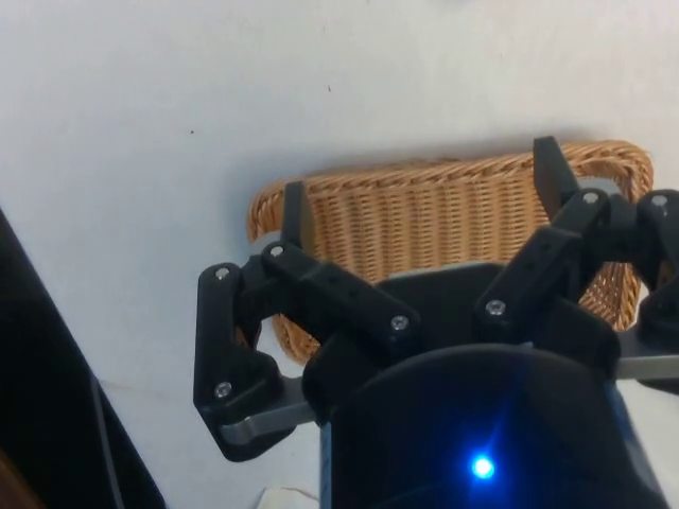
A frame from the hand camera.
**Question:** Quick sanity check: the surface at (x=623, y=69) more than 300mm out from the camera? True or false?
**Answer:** True.

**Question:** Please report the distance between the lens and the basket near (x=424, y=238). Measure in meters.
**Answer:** 0.547m.

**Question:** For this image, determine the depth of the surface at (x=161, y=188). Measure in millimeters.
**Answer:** 537mm.

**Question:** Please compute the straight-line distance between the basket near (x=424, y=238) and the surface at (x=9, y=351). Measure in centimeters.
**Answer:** 54.0cm.

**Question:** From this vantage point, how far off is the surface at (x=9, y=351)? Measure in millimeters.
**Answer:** 781mm.

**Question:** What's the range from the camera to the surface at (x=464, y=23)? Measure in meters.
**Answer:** 0.447m.

